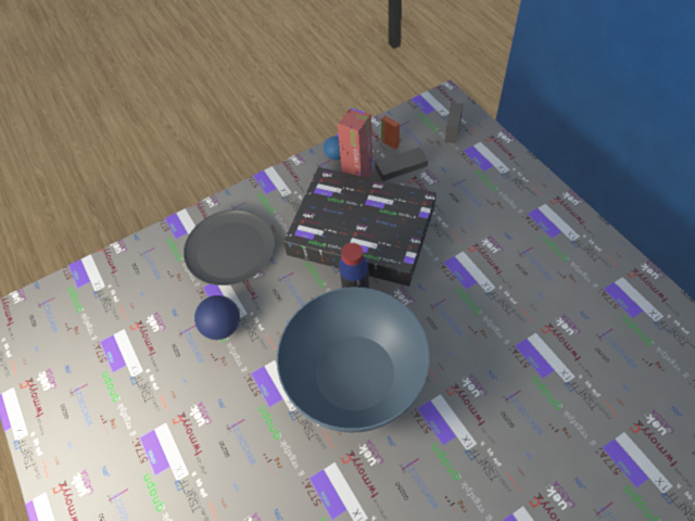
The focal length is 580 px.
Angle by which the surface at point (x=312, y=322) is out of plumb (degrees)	34
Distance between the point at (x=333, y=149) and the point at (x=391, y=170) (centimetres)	10.9
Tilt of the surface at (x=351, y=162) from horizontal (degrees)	90
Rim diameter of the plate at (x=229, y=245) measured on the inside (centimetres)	14.8
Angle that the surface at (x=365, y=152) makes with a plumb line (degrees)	0
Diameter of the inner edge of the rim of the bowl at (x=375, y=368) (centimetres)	20.0
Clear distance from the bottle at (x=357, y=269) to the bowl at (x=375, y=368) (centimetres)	1.4
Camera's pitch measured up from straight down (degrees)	33
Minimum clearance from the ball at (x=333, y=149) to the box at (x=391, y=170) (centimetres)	5.7
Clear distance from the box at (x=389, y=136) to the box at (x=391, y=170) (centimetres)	2.5
